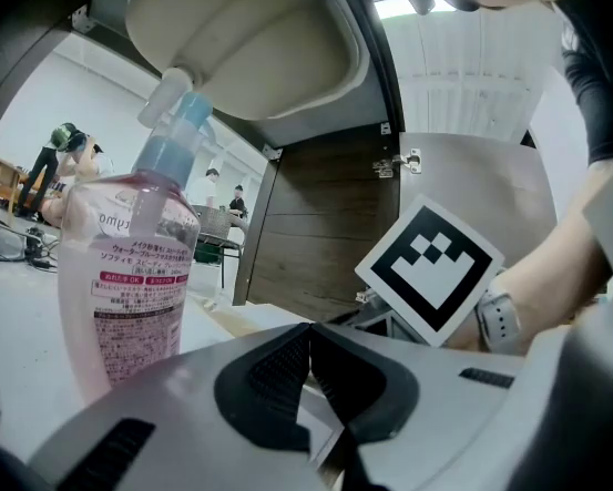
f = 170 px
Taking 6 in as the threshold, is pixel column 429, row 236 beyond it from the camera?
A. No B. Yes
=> A
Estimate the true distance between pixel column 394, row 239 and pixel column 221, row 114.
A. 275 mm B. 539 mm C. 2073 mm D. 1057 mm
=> B
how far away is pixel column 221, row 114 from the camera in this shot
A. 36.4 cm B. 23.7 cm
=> A
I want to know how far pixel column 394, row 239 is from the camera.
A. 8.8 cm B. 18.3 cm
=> A
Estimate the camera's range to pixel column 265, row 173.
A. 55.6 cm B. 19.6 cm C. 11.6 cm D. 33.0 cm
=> A
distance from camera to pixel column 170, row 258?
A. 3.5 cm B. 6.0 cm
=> B
